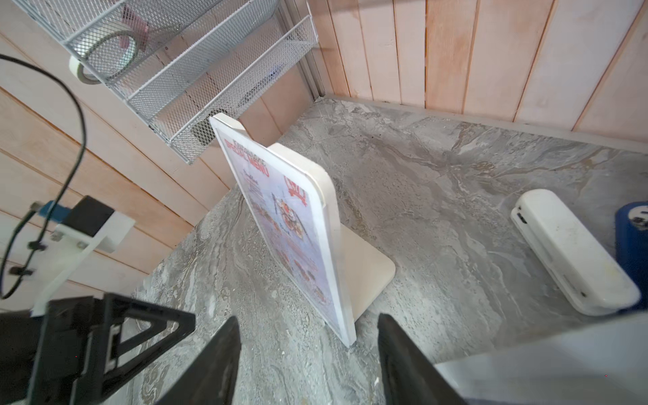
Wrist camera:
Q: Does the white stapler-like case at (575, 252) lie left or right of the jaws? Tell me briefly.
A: From what I can see, right.
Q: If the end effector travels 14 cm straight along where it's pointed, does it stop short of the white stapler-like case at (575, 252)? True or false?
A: False.
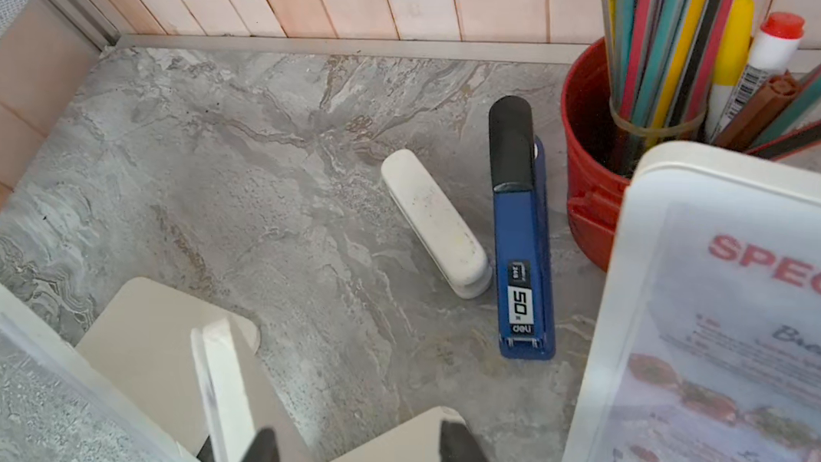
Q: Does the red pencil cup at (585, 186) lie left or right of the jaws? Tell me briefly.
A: From what I can see, right.
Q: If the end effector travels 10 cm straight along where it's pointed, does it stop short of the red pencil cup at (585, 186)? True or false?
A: True.
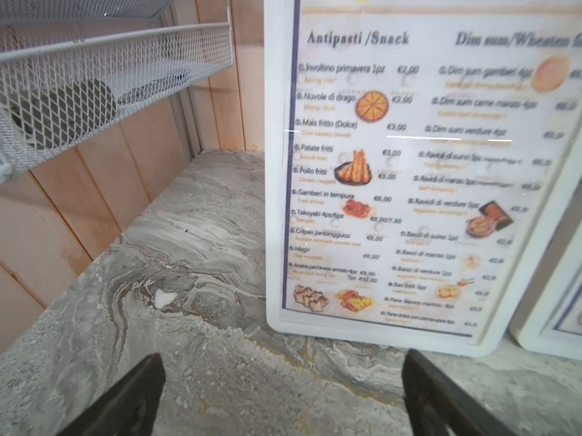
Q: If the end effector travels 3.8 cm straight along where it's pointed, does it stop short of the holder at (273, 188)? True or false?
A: True.
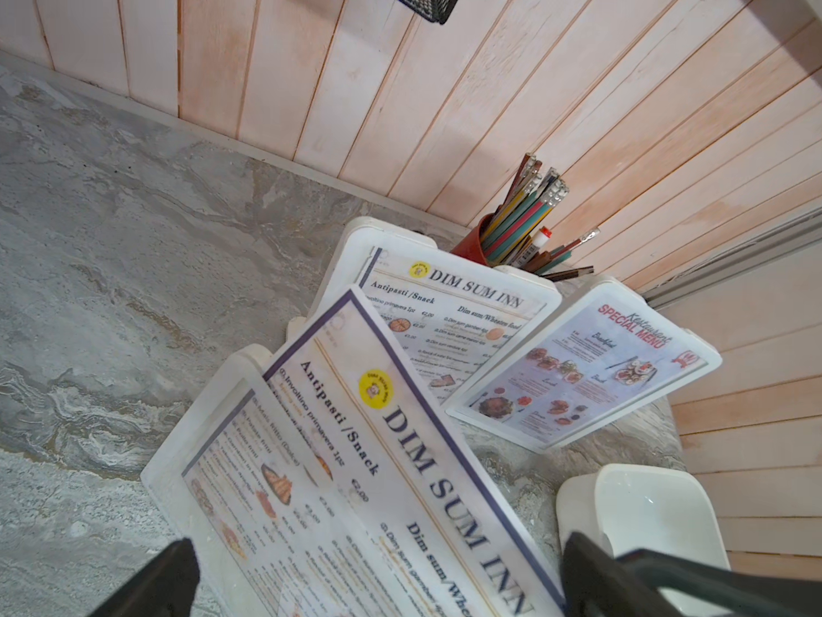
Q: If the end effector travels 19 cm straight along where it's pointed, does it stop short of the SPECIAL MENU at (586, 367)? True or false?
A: True.
